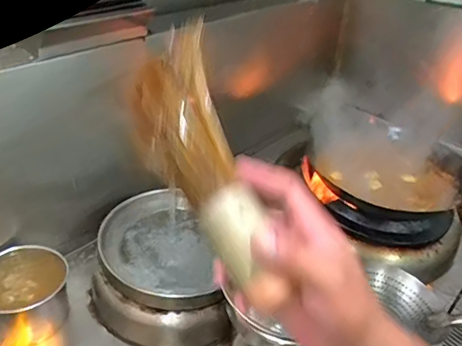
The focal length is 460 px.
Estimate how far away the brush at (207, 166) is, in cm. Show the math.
Edge pixels: (174, 29), (267, 313)
Physical span parallel to the image plane: about 24.8 cm
Span in the image = sqrt((267 - 174)^2 + (313 - 29)^2) = 299 px
Distance = focal length * physical span / span in the image = 460 * 24.8 / 299 = 38.2 cm
